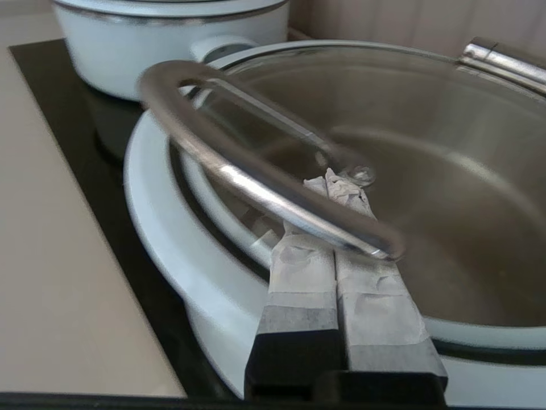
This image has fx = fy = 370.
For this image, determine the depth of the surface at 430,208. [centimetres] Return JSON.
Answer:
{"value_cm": 33.3}
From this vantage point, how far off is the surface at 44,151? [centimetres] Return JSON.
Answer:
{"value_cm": 43.1}
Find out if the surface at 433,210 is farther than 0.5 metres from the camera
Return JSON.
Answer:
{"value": false}
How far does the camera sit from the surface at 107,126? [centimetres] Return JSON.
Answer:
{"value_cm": 46.8}
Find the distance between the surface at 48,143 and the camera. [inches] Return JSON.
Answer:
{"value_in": 17.4}
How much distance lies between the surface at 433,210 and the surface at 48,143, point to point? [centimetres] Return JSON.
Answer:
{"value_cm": 42.9}
